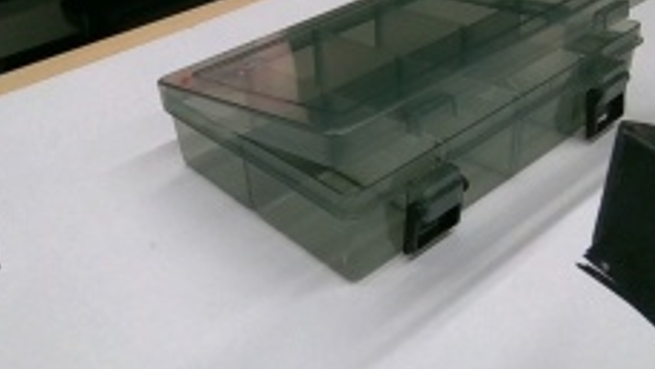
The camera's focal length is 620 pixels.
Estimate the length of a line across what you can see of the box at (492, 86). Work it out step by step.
Physical size ≈ 20.9 cm
Edges: (227, 190), (640, 28)
Size in the image = √((640 − 227)² + (190 − 28)²) = 444 px
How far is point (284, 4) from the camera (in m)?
0.521
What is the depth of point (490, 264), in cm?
23.1
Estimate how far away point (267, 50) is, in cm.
32.7
